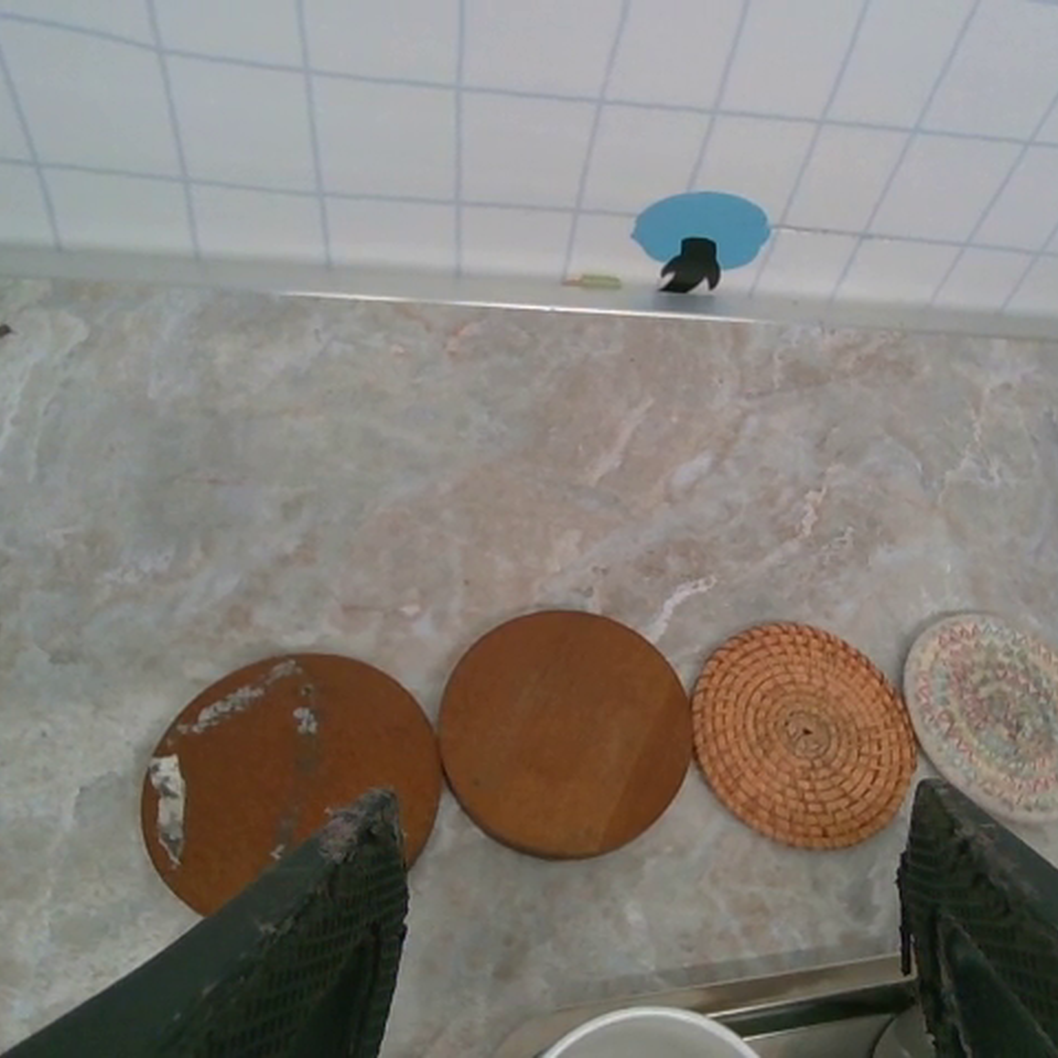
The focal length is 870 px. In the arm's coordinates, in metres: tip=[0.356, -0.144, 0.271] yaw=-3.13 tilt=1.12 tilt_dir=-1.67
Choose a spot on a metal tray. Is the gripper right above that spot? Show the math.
Metal tray: pixel (834, 1012)
Spot straight below the gripper: (492, 1055)
Gap right in the image ≈ 0.129 m
Gap up in the image ≈ 0.016 m
Image right, in the arm's axes = (cos(yaw), sin(yaw)) = (cos(-3.13), sin(-3.13)) = (-1.000, -0.012)
Image up, in the arm's axes = (-sin(yaw), cos(yaw)) = (0.012, -1.000)
Move = gap right * image right + gap up * image up = 0.129 * (-1.000, -0.012) + 0.016 * (0.012, -1.000) = (-0.129, -0.018) m
New position = tip + move = (0.356, -0.144) + (-0.129, -0.018) = (0.227, -0.162) m
Length of the move = sqrt((-0.129)^2 + (-0.018)^2) = 0.130 m
Lined up (within 0.02 m)? 0.130 >= 0.02, so no
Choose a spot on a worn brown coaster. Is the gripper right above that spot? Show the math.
Worn brown coaster: pixel (281, 743)
Spot straight below the gripper: (492, 1055)
Gap right in the image ≈ -0.095 m
Gap up in the image ≈ 0.103 m
Image right, in the arm's axes = (cos(yaw), sin(yaw)) = (cos(-3.13), sin(-3.13)) = (-1.000, -0.012)
Image up, in the arm's axes = (-sin(yaw), cos(yaw)) = (0.012, -1.000)
Move = gap right * image right + gap up * image up = -0.095 * (-1.000, -0.012) + 0.103 * (0.012, -1.000) = (0.096, -0.102) m
New position = tip + move = (0.356, -0.144) + (0.096, -0.102) = (0.452, -0.246) m
Length of the move = sqrt(0.096^2 + (-0.102)^2) = 0.140 m
Lined up (within 0.02 m)? 0.140 >= 0.02, so no
